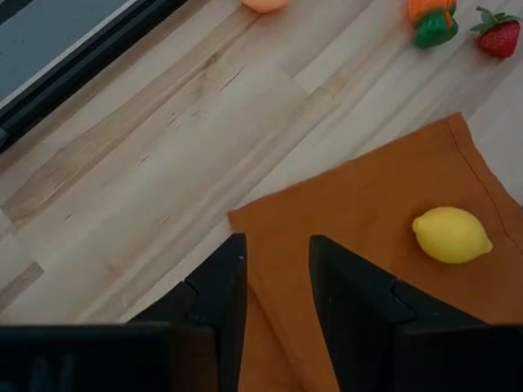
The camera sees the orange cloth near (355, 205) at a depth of thirty-one centimetres.
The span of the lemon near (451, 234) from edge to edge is five centimetres.
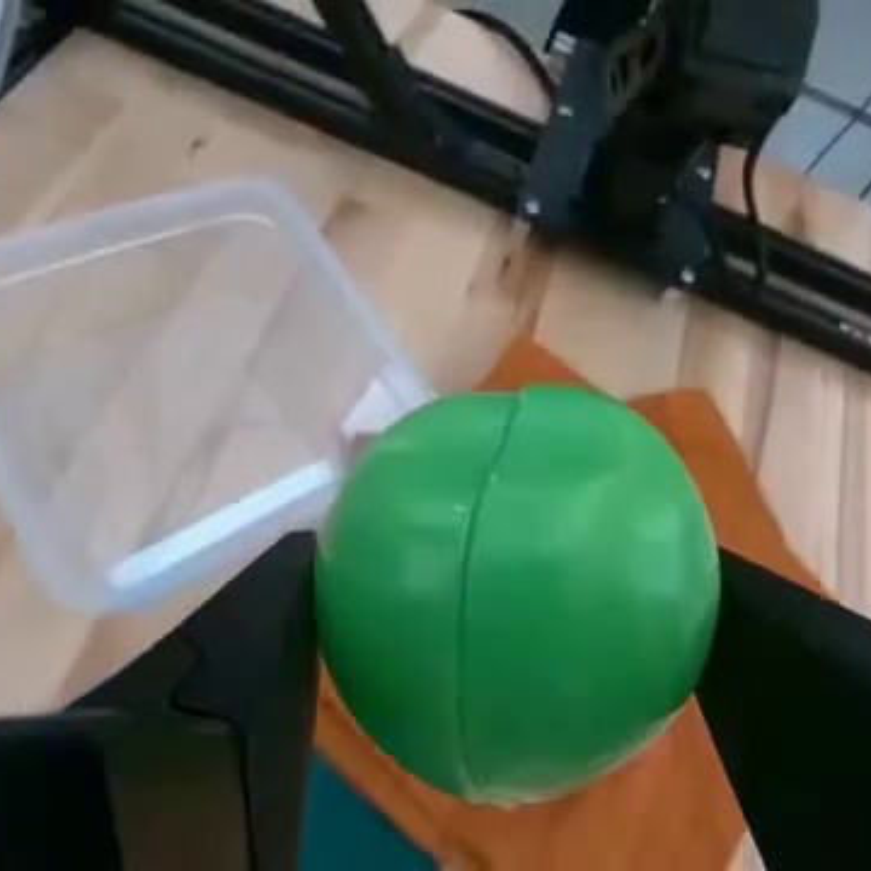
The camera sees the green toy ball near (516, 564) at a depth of eight centimetres.
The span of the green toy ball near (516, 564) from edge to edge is five centimetres.
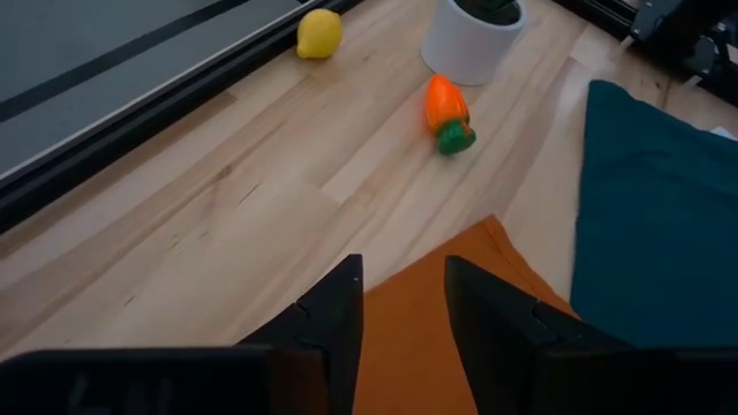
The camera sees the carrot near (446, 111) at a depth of thirty-five centimetres.
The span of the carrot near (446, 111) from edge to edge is four centimetres.
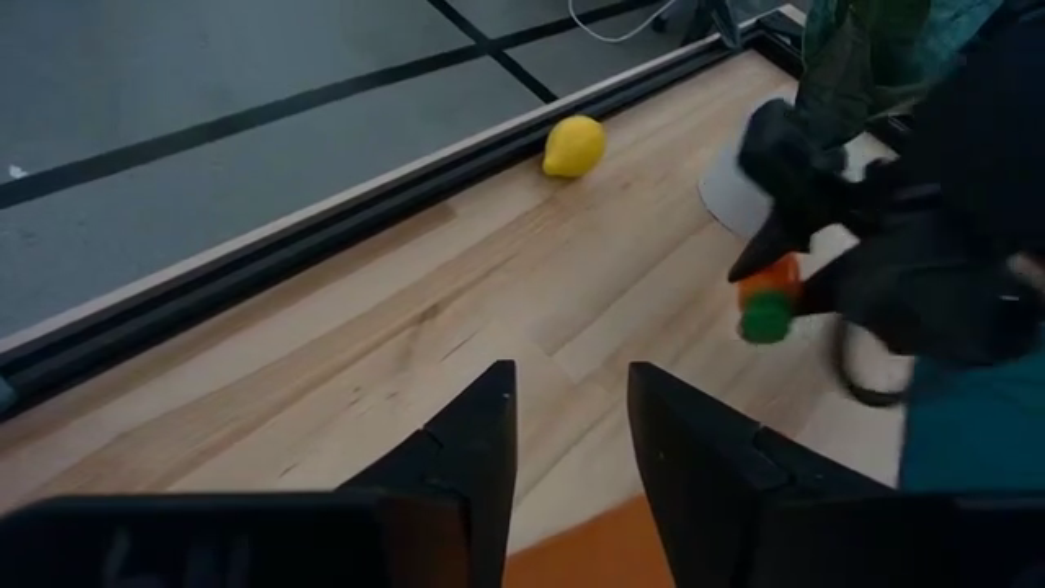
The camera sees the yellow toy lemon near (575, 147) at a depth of forty centimetres.
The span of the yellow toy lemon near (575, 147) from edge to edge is five centimetres.
